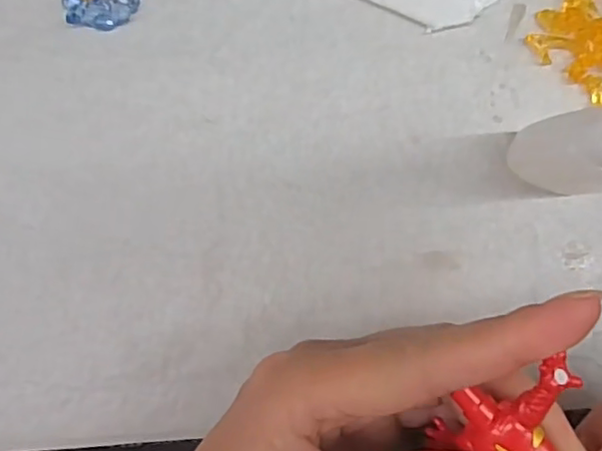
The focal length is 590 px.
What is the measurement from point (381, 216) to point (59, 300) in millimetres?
134

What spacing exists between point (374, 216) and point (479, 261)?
0.146 feet

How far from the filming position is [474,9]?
23.3 centimetres

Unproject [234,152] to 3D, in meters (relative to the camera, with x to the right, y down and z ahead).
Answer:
(-0.027, -0.030, 0.239)

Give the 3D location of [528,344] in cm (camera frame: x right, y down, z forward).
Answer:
(5.0, 2.6, 13.0)

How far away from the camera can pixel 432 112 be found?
235mm

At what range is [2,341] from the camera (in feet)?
0.78

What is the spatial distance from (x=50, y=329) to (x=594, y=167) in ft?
0.68

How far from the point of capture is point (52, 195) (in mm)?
241

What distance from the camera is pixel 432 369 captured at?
0.14 m

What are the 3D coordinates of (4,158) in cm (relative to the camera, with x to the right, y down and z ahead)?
(-12.0, -2.7, 24.1)

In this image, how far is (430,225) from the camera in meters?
0.23

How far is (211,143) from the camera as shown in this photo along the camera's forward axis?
0.787 feet

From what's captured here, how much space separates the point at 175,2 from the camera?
0.24m

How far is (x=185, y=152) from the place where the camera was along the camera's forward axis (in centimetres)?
24.0

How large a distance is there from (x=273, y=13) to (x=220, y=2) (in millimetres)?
22

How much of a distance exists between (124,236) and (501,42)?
6.66 inches

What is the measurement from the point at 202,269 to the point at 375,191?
0.249ft
